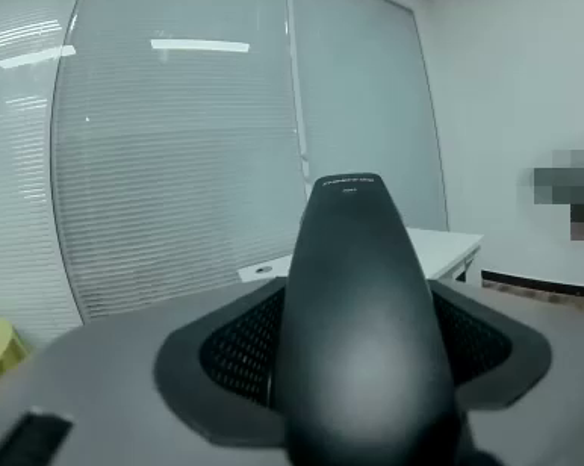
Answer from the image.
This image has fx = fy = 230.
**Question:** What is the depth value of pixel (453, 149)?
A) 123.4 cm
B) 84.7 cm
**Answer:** A

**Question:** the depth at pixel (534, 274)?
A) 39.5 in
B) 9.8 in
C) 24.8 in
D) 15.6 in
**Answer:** A

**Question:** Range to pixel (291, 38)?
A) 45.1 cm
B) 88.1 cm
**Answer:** B

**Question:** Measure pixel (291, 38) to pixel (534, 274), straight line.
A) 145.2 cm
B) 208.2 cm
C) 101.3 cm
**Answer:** B

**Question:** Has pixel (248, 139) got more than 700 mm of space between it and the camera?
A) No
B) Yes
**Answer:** B

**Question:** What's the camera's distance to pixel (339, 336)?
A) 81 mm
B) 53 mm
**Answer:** A

